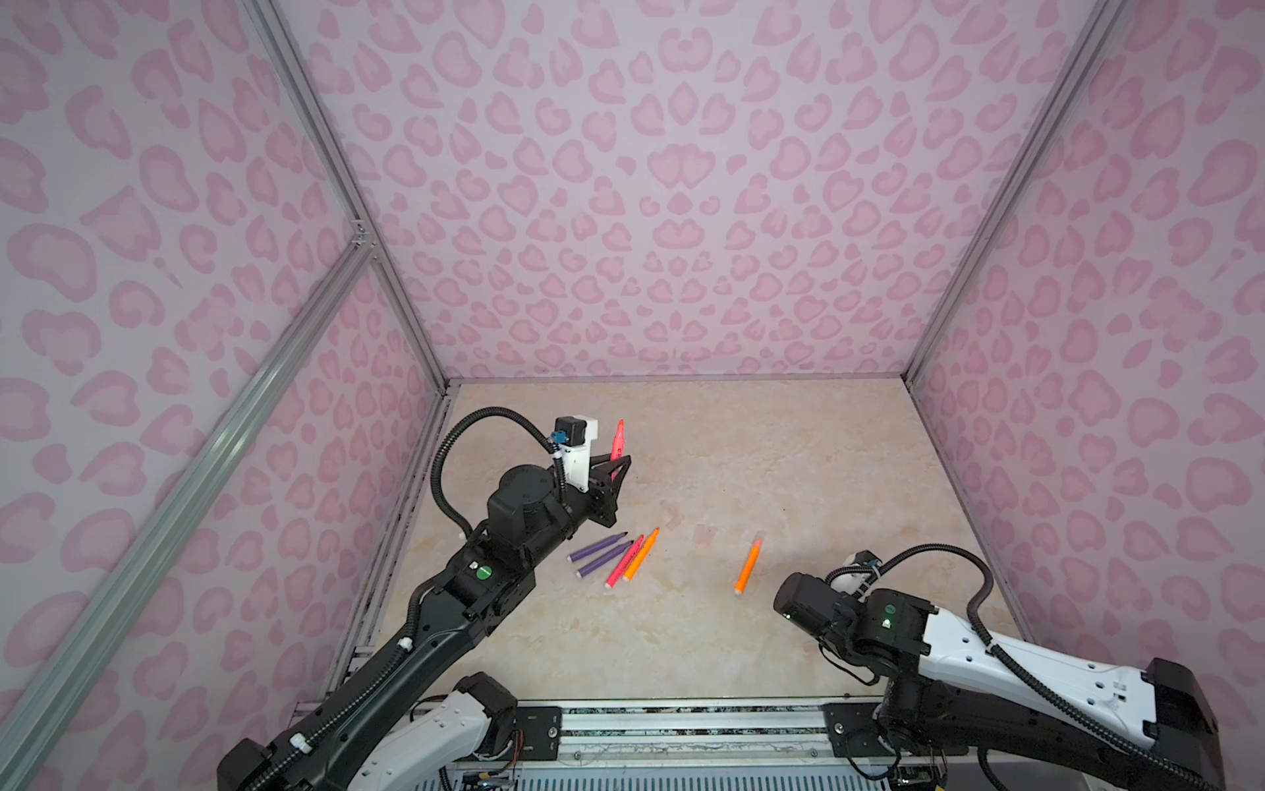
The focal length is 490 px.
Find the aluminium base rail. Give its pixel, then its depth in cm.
(779, 720), 75.9 cm
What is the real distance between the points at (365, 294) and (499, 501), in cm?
70.0
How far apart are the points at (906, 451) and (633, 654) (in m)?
0.73
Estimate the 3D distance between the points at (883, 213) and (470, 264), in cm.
83.0
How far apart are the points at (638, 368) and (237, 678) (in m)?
0.92
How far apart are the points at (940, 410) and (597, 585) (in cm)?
88.6
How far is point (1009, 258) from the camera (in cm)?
92.8
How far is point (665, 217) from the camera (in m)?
0.96
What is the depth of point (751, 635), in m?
0.84
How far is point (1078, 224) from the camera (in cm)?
79.5
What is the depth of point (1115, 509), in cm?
74.1
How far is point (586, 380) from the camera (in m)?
1.25
